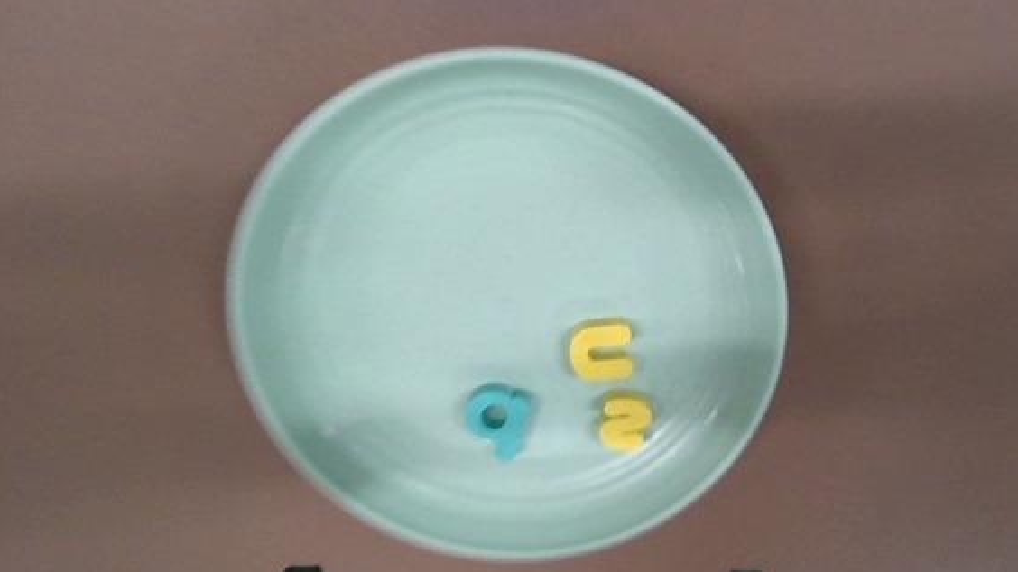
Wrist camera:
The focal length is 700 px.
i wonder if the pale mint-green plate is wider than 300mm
Nope.

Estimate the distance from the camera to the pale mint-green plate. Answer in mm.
253

